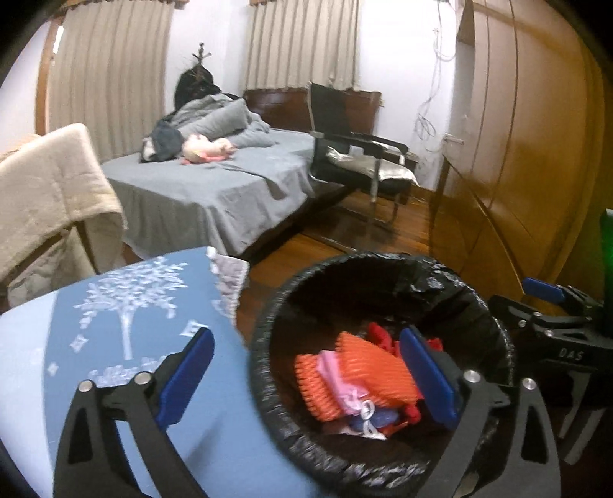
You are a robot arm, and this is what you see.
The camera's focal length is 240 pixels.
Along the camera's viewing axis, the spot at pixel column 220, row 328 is 10 inches out.
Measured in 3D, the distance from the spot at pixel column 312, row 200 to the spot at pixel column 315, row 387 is 50 inches.
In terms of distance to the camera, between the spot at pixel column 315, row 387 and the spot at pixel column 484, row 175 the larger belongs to the spot at pixel column 484, row 175.
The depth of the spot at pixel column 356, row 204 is 75 inches.
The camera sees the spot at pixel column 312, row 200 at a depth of 55 inches.
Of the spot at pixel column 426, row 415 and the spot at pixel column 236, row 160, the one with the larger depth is the spot at pixel column 236, row 160.
